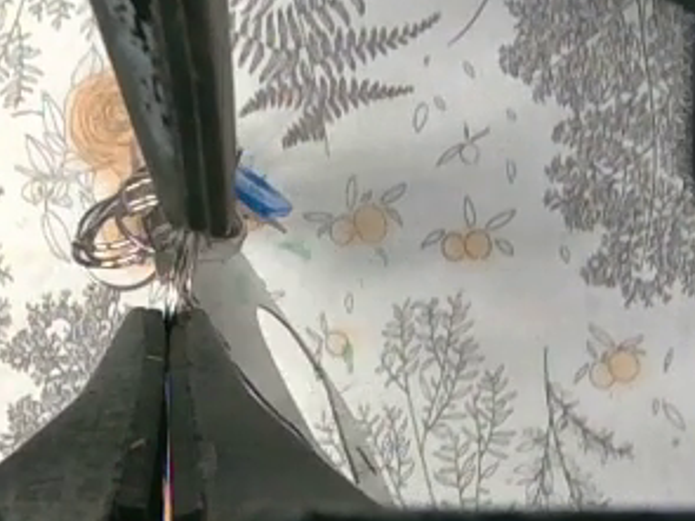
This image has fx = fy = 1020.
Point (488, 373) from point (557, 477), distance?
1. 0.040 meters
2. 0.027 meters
1.
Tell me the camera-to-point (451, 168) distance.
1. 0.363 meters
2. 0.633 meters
1.
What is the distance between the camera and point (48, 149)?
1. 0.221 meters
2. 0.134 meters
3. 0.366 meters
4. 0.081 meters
3.
